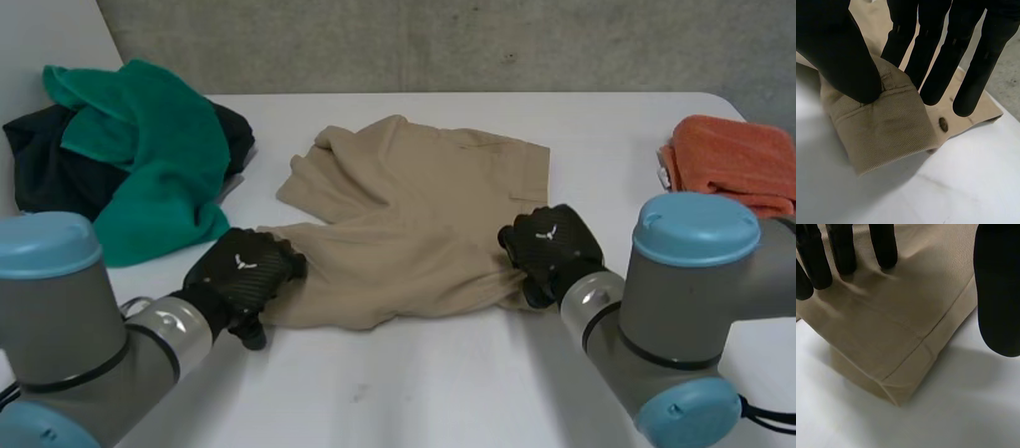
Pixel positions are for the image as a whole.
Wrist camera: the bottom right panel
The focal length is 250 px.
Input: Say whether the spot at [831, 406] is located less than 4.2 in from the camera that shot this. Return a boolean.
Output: False
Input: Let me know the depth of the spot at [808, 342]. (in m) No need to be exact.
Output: Estimated at 0.25 m.
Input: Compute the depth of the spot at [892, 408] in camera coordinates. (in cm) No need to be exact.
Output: Looks like 15 cm.
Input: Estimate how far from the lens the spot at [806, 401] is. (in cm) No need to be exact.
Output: It's 19 cm away.
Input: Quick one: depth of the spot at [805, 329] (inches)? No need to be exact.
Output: Maybe 11 in.
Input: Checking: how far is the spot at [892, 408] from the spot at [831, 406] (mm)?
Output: That's roughly 50 mm.
